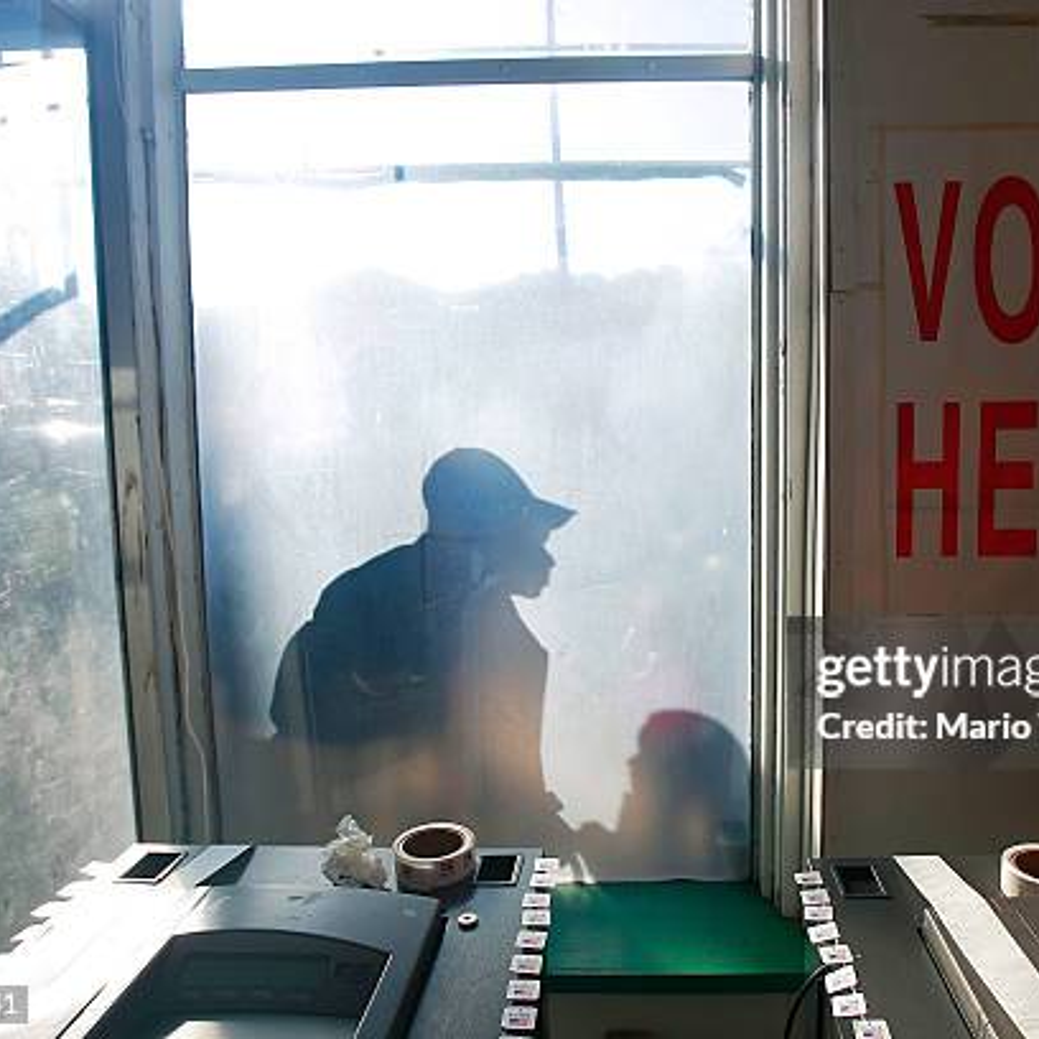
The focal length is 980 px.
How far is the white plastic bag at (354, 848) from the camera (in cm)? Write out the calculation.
Edges: (351, 815), (351, 887)
True size: about 8.2 cm
Apparent size = 887 - 815 = 72 px
Depth = focal length * true size / apparent size = 980 * 8.2 / 72 = 111.6 cm
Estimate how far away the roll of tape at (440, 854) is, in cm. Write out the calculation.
Edges: (392, 856), (477, 856)
True size: about 9.8 cm
Apparent size = 477 - 392 = 85 px
Depth = focal length * true size / apparent size = 980 * 9.8 / 85 = 113.0 cm
